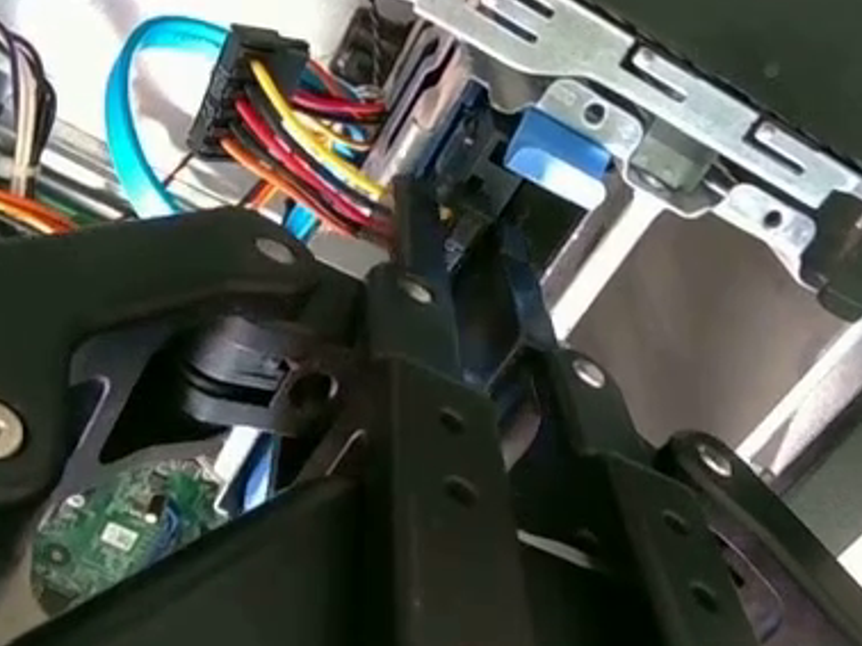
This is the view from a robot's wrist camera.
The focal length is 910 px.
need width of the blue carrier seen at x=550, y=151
Roughly 1.0 cm.
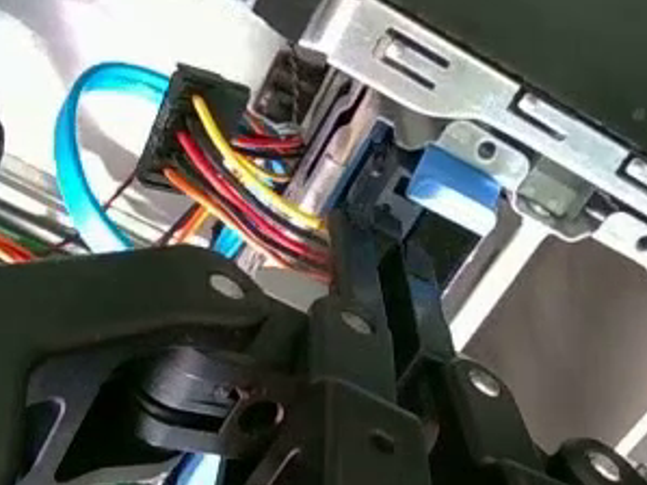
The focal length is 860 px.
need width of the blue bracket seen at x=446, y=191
Roughly 1.0 cm.
